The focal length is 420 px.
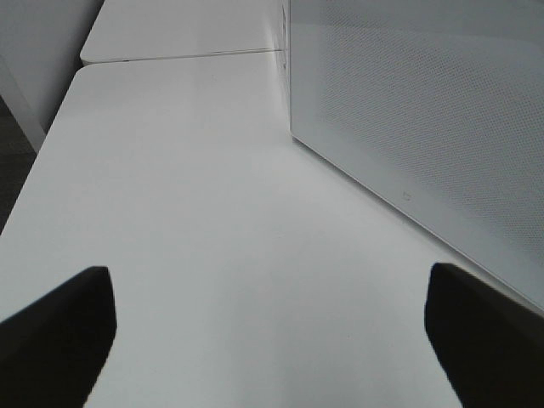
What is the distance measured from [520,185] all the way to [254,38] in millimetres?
515

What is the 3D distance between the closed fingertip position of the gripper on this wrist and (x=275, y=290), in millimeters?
275

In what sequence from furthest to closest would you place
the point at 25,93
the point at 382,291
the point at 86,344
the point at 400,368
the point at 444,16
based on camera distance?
the point at 25,93
the point at 382,291
the point at 400,368
the point at 444,16
the point at 86,344

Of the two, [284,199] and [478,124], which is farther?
[284,199]

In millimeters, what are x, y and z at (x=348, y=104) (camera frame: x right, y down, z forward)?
(75, -78, 404)

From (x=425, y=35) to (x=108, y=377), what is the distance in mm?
360

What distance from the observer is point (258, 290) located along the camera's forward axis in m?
0.389

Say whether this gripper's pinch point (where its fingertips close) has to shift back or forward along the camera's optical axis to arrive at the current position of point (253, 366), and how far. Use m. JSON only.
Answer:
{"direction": "forward", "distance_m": 0.222}

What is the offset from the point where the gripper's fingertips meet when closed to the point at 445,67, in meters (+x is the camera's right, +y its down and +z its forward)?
(0.126, -0.116, 0.183)

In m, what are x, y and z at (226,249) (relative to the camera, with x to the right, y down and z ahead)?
(-0.044, 0.064, 0.422)

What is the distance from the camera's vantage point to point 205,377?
0.339 m

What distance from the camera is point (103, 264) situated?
41.9 cm

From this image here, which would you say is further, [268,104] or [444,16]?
[268,104]

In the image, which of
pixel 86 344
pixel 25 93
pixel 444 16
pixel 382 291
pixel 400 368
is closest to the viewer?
pixel 86 344

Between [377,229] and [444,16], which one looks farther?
[377,229]

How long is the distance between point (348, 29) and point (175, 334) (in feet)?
0.983

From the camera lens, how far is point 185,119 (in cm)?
57.0

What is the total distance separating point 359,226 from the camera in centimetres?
43.2

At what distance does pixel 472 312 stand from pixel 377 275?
30.4 centimetres

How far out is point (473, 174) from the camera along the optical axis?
1.097 ft

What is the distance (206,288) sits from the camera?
0.394 m

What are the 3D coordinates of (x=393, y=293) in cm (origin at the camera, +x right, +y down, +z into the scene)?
(11.0, 9.7, 37.9)

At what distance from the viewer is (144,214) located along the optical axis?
1.511ft

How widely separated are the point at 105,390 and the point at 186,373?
0.064 metres

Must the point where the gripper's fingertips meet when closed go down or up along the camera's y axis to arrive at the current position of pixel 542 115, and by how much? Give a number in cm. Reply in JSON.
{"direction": "up", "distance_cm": 7.6}

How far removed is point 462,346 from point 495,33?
231mm

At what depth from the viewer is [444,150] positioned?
0.344 metres
